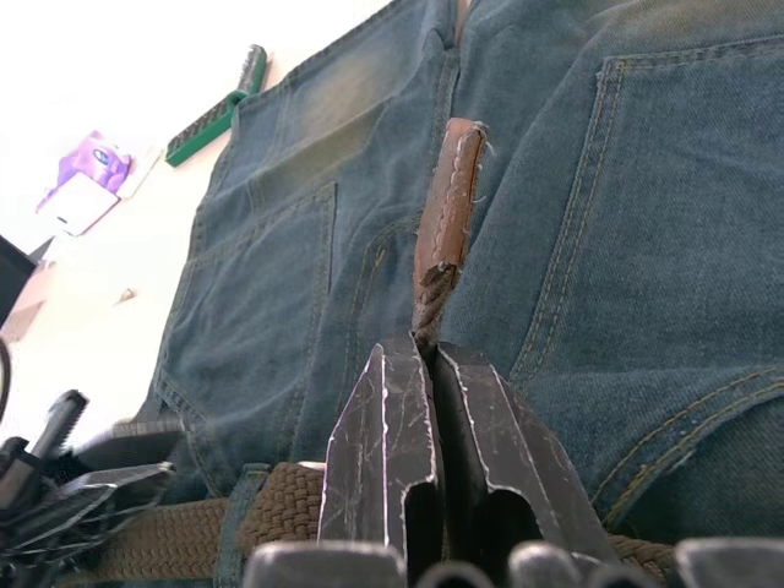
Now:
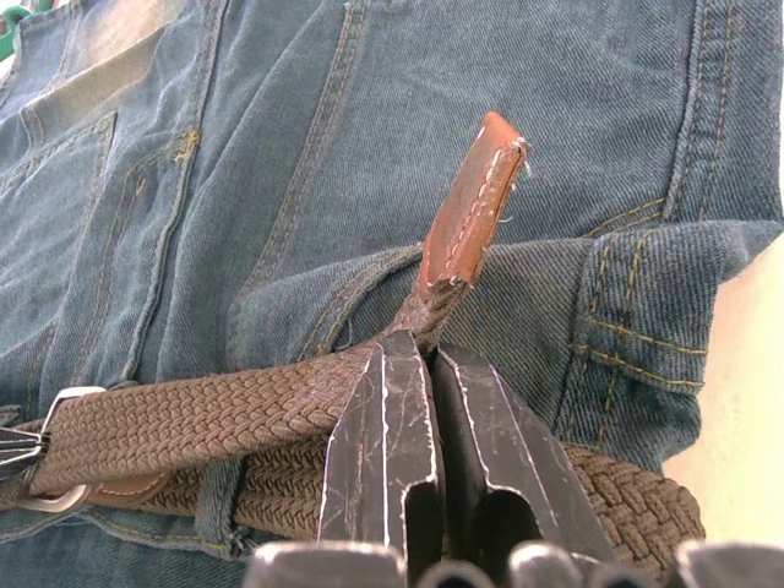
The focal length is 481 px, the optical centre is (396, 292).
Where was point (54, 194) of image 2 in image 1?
[281, 258]
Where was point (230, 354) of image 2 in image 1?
hidden
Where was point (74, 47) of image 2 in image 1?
[286, 122]
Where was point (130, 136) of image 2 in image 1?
[362, 207]
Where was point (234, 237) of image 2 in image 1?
[497, 317]
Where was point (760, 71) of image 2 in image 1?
out of view
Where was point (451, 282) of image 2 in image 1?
moved
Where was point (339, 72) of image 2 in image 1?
[596, 144]
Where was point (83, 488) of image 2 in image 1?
hidden
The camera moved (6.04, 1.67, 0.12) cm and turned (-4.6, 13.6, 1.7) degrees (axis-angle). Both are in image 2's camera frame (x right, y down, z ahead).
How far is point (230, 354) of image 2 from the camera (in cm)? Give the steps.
In image 1: hidden, so can't triangulate
Estimated depth: about 16.7 cm
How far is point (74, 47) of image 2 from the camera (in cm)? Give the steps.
In image 1: (286, 122)
Lens distortion: too large to triangulate
Estimated depth: about 37.8 cm
